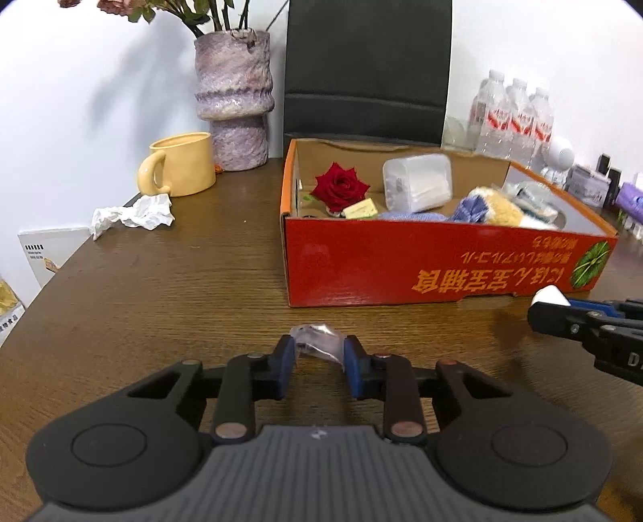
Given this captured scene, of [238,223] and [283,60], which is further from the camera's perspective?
[283,60]

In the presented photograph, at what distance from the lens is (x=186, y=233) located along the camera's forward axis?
0.300 m

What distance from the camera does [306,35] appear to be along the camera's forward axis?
34.7 centimetres

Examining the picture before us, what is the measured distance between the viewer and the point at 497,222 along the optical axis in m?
0.234

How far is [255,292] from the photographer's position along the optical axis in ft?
0.744

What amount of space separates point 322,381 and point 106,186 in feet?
2.387

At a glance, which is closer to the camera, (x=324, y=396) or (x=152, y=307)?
(x=324, y=396)

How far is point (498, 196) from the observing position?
257 mm

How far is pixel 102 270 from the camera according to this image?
24.4 centimetres

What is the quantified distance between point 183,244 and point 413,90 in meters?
0.391

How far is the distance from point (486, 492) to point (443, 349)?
15.5 centimetres

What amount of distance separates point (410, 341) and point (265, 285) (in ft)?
0.384

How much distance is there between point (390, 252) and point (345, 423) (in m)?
0.104

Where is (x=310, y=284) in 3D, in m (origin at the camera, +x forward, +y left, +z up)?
(0.197, 0.007, -0.010)

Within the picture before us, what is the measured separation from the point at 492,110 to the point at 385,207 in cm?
34.7

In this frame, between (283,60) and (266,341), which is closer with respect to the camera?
(266,341)

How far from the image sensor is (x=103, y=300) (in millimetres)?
210

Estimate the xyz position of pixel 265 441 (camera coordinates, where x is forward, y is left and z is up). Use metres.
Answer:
(0.055, 0.011, -0.037)

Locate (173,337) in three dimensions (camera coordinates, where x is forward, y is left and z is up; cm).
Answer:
(18.5, 10.0, -4.7)

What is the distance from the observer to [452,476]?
0.138ft

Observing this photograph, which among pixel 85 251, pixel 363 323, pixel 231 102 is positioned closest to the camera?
pixel 363 323

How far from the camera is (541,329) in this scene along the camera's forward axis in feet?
0.497

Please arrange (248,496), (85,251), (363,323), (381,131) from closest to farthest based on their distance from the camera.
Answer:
(248,496)
(363,323)
(85,251)
(381,131)
